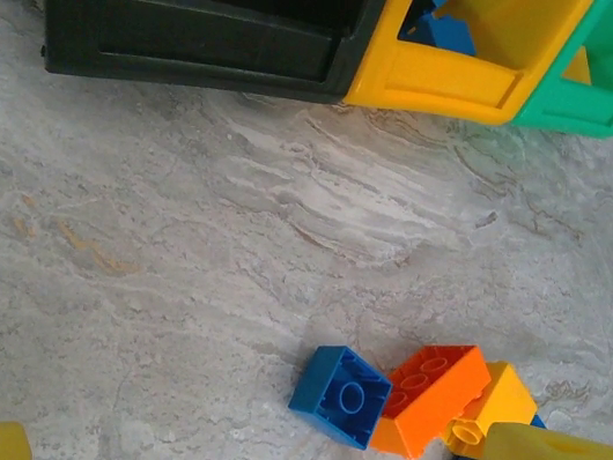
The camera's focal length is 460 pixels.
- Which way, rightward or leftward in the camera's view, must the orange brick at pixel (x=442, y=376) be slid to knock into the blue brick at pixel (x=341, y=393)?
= leftward
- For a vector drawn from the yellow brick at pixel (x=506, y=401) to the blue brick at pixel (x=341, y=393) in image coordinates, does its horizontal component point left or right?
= left
